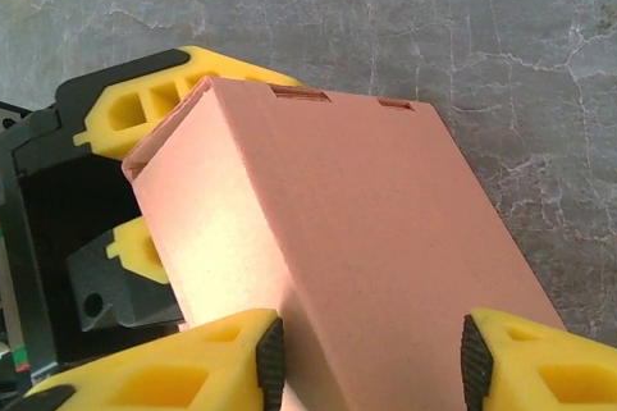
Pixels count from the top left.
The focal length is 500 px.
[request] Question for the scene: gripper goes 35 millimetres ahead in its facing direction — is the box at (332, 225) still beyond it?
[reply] nope
